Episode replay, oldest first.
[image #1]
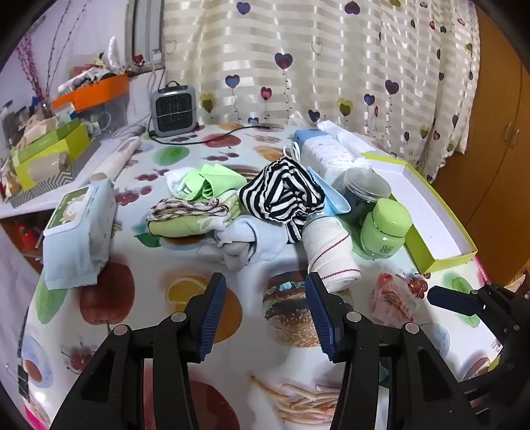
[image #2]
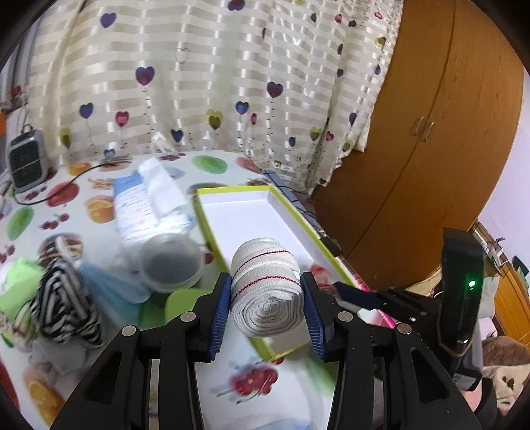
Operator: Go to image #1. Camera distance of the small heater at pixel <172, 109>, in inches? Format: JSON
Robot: {"estimate_in": 16.4}
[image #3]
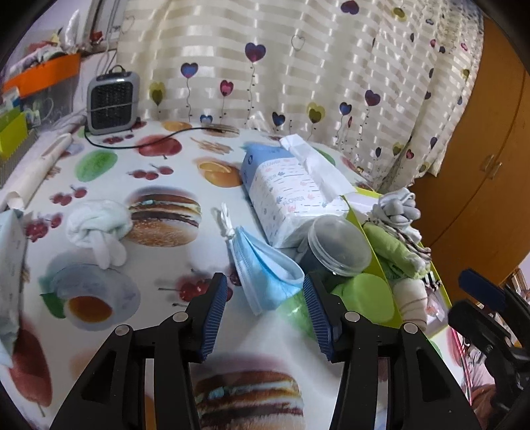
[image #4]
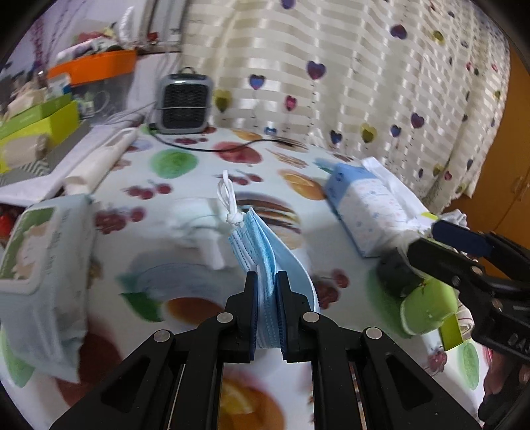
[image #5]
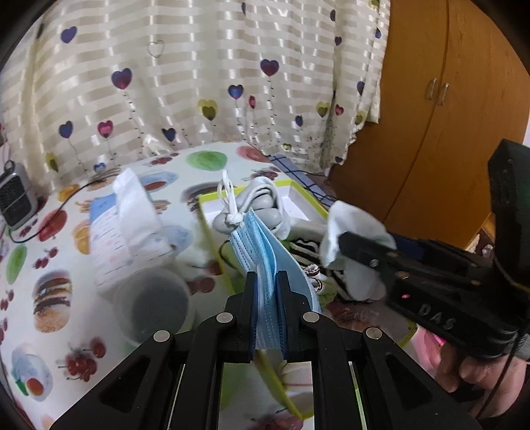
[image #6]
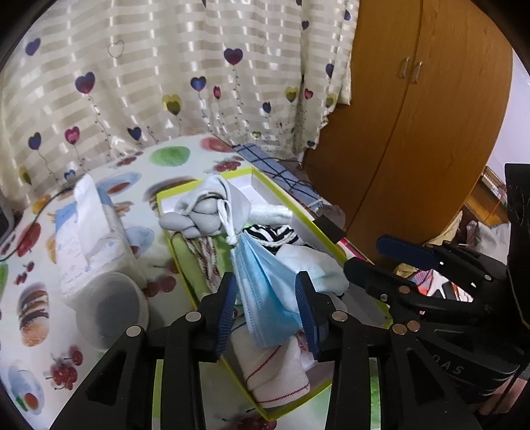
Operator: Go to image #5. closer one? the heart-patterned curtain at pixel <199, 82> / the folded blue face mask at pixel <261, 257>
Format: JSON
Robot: {"estimate": "folded blue face mask"}
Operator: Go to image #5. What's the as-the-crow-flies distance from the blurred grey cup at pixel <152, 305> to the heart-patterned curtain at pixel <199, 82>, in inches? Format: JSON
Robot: {"estimate_in": 22.8}
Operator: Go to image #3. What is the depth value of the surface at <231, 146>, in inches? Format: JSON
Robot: {"estimate_in": 15.0}
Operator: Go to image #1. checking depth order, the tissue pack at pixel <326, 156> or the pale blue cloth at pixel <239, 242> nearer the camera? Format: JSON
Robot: {"estimate": "pale blue cloth"}
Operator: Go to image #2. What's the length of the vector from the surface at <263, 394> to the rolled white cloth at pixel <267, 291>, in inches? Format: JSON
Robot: {"estimate_in": 5.8}
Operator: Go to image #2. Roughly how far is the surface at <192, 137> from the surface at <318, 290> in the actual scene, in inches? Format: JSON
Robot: {"estimate_in": 26.0}
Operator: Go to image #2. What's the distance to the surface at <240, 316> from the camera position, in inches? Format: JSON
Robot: {"estimate_in": 4.1}
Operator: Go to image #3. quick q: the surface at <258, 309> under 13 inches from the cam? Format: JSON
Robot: {"estimate": true}
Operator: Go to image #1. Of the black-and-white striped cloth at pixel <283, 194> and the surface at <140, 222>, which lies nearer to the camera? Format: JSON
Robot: {"estimate": "black-and-white striped cloth at pixel <283, 194>"}
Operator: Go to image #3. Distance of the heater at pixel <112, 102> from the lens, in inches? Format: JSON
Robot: {"estimate_in": 10.5}
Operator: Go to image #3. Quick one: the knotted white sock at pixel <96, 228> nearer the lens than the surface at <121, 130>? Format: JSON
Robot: {"estimate": true}
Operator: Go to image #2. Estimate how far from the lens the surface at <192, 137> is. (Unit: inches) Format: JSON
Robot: {"estimate_in": 23.9}
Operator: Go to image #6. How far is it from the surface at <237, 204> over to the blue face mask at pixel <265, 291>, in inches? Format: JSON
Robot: {"estimate_in": 3.5}
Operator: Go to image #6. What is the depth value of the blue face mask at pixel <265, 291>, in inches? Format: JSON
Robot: {"estimate_in": 5.2}
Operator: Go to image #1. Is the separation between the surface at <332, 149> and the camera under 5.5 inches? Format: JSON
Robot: {"estimate": false}
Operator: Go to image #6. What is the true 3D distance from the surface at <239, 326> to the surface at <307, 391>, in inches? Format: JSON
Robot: {"estimate_in": 2.9}
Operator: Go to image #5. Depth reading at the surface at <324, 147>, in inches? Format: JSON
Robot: {"estimate_in": 34.9}
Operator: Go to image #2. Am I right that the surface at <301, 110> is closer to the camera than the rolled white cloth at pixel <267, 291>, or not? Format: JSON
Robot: {"estimate": false}
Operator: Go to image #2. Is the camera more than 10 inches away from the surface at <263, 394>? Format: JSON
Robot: {"estimate": false}
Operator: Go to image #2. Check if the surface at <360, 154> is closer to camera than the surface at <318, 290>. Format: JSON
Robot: {"estimate": false}
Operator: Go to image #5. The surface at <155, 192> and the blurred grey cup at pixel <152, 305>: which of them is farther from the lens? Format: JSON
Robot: {"estimate": "surface at <155, 192>"}
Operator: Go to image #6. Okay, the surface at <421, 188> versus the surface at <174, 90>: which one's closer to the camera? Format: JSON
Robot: {"estimate": "surface at <174, 90>"}
